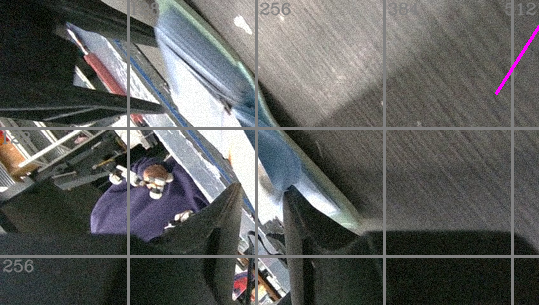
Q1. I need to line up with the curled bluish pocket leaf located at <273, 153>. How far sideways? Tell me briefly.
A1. Maybe 7 millimeters right.

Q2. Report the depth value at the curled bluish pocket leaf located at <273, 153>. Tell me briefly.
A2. Depth: 130 millimeters.

